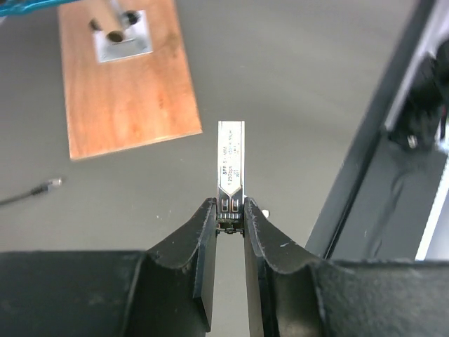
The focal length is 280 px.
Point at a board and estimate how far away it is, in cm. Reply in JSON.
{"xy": [123, 84], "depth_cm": 48.7}
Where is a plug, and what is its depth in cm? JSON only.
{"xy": [231, 165], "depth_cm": 13.4}
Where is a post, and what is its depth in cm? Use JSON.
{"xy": [105, 17], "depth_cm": 40.9}
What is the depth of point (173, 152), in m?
0.464
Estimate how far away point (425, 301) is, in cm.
3.0
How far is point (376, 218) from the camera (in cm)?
43.2
